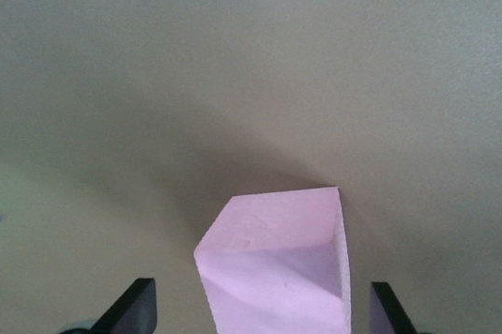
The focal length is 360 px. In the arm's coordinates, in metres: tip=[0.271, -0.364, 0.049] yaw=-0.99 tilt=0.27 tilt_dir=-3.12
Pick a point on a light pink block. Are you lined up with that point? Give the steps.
Light pink block: pixel (271, 256)
Spot straight below the gripper: (263, 299)
Gap right in the picture ≈ 0.005 m
Gap up in the picture ≈ 0.023 m
Picture right, in the arm's axes = (cos(yaw), sin(yaw)) = (cos(-0.99), sin(-0.99)) = (0.549, -0.836)
Picture up, in the arm's axes = (-sin(yaw), cos(yaw)) = (0.836, 0.549)
Move = gap right × picture right + gap up × picture up = 0.005 × (0.549, -0.836) + 0.023 × (0.836, 0.549) = (0.022, 0.008) m
New position = tip + move = (0.271, -0.364) + (0.022, 0.008) = (0.293, -0.356) m
Distance to move = √(0.022² + 0.008²) = 0.023 m
Lined up (within 0.02 m)? 0.023 ≥ 0.02, so no
